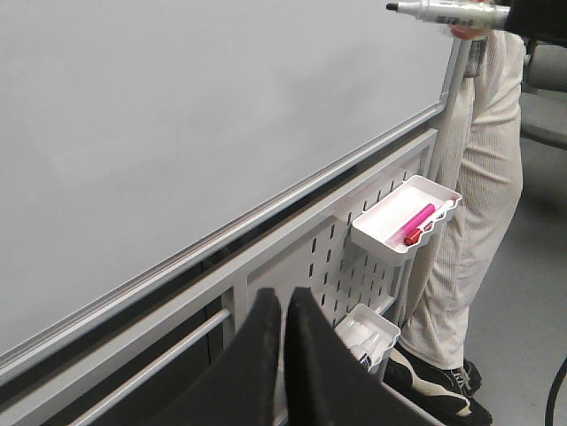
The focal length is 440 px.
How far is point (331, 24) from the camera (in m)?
0.392
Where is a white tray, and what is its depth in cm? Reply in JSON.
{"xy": [375, 232], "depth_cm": 62.2}
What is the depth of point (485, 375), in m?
1.297
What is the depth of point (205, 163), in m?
0.332
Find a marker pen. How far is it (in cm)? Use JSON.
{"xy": [414, 234], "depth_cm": 62.4}
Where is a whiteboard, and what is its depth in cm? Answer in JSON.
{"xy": [156, 117], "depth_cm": 28.3}
